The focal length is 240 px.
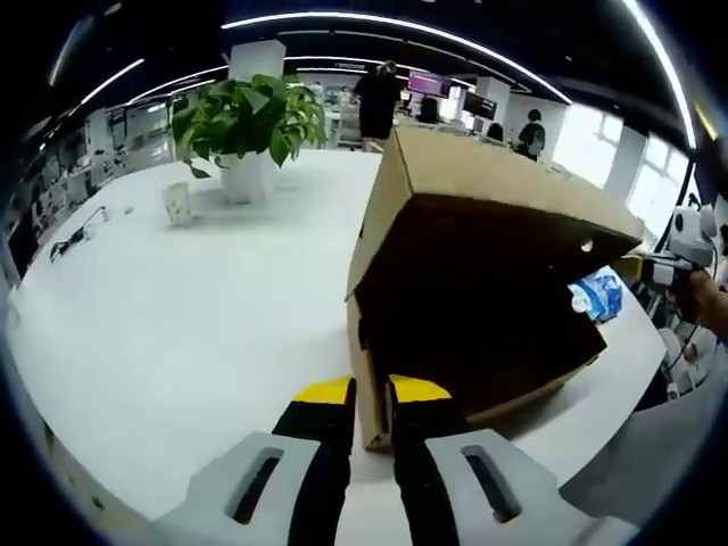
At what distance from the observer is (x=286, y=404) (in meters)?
0.197

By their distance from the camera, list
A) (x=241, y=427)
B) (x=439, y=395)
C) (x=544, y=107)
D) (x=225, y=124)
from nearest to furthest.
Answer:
(x=439, y=395)
(x=241, y=427)
(x=225, y=124)
(x=544, y=107)

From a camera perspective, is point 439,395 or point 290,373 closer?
point 439,395

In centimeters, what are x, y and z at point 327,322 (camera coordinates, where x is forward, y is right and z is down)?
(28.2, -5.5, 6.3)

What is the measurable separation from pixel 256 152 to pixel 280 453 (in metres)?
0.502

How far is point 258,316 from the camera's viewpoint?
0.889ft

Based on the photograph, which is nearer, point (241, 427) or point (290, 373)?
point (241, 427)

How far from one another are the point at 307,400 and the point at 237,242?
14.79 inches

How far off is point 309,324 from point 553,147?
615.1cm

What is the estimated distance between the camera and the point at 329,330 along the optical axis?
0.899 ft

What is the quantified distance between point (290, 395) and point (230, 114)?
0.457 m

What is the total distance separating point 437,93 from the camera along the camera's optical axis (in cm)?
264.0

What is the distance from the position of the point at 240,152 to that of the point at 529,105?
7.010 meters

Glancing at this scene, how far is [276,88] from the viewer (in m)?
0.325

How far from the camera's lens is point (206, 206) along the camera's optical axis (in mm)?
470

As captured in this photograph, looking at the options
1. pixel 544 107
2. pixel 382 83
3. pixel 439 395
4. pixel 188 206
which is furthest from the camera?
pixel 544 107

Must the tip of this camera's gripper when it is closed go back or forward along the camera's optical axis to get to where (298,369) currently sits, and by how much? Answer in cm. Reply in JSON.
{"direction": "forward", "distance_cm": 10.5}

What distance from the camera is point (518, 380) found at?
0.233 metres

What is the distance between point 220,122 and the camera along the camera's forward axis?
1.007ft

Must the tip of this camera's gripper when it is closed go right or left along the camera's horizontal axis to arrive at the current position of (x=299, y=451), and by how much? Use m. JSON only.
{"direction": "left", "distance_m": 0.018}

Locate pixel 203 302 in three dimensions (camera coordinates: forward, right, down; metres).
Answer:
(0.268, -0.233, 0.043)

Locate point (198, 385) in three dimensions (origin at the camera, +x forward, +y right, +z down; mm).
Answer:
(185, -187, 123)

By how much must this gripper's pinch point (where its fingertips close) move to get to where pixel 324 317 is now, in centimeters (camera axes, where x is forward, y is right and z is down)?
(16.3, -5.6, 0.8)

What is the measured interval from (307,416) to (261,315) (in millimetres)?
231

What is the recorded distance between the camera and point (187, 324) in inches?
9.31

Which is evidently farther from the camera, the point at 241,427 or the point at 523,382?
the point at 523,382

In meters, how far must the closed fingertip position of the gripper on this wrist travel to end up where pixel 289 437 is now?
0.070
